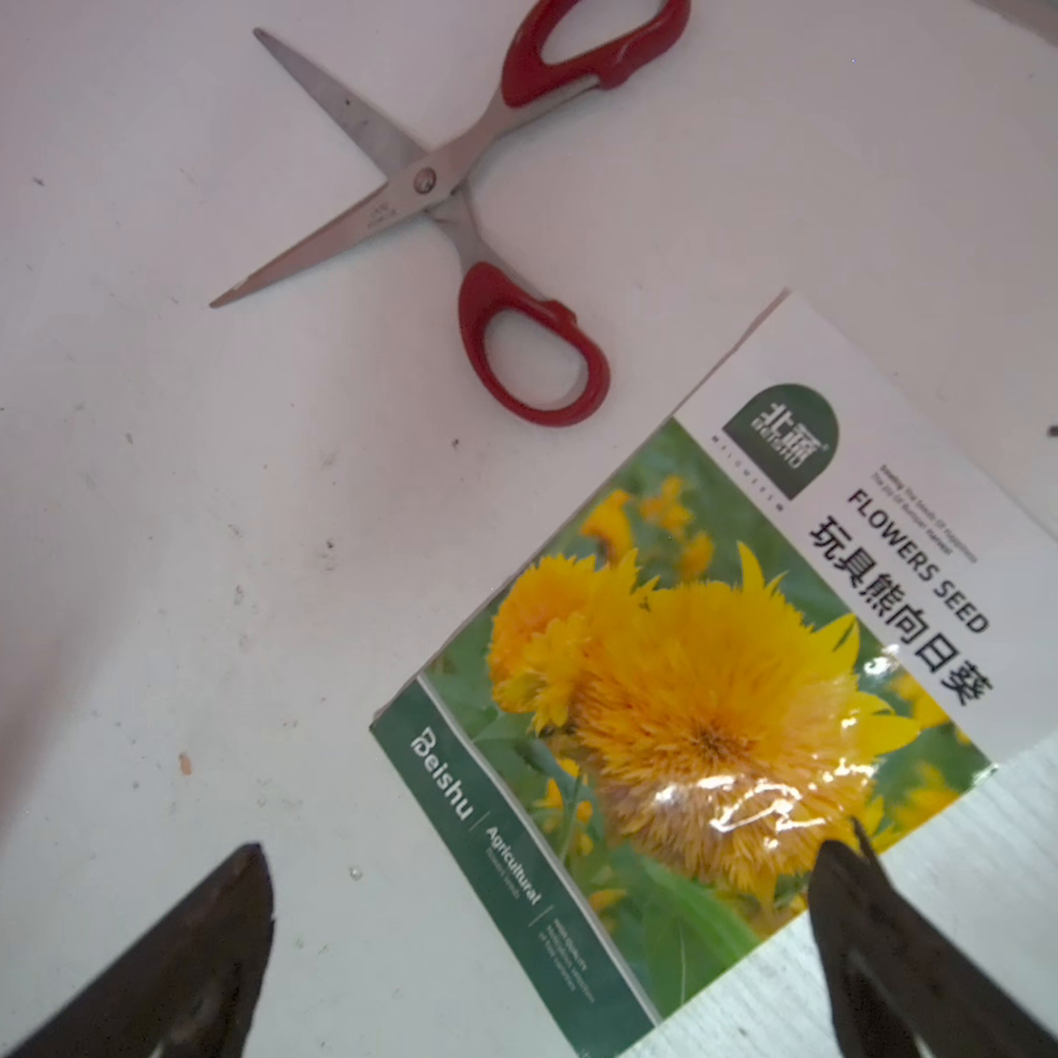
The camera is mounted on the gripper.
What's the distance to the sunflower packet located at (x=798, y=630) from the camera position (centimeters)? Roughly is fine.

Approx. 16cm.

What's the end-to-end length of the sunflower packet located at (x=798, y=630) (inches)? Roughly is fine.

Approx. 7in.

